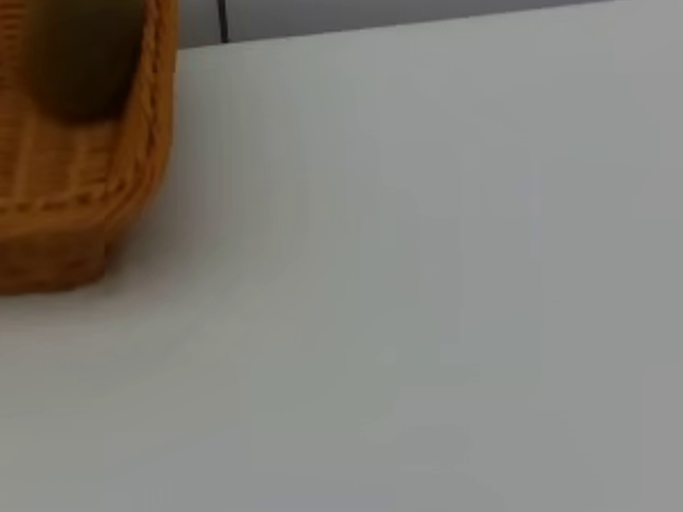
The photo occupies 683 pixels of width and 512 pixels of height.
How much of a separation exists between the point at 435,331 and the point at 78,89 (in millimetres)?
200

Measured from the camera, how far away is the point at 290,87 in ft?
2.247

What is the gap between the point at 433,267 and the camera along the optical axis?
0.588 m

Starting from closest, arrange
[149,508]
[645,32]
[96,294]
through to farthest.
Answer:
[149,508]
[96,294]
[645,32]

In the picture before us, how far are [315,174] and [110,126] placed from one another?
4.15 inches

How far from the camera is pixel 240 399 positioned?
53.6 centimetres

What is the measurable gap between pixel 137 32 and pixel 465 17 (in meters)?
0.201

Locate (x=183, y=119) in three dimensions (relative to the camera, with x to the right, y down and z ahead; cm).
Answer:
(-7.7, -6.7, 66.9)

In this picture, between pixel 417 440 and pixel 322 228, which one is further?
pixel 322 228

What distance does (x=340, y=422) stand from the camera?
0.526m

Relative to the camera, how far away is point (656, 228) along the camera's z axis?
0.601 metres

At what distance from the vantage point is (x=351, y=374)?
545mm

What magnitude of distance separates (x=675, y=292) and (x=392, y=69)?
0.195m

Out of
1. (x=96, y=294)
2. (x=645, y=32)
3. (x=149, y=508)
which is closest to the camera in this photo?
(x=149, y=508)

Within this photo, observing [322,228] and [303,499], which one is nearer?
[303,499]

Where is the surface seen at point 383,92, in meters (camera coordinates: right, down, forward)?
(0.020, -0.080, 0.679)

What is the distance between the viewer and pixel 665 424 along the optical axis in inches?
20.57

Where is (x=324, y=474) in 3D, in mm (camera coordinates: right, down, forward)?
(-6, 82, 508)

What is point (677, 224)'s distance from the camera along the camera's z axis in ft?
1.979

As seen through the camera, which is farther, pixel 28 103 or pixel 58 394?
pixel 28 103

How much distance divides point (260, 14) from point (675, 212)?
249mm

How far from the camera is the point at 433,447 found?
1.696 ft
